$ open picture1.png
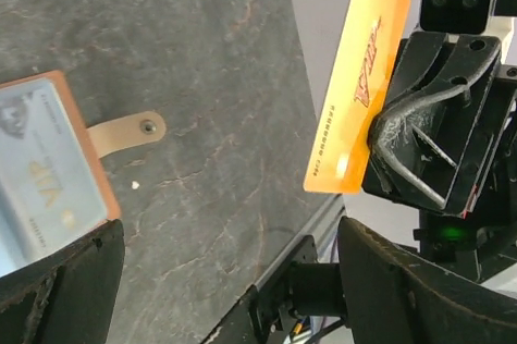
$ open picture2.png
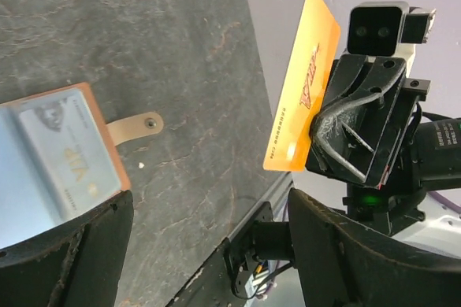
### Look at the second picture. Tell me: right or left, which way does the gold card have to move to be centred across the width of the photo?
Left.

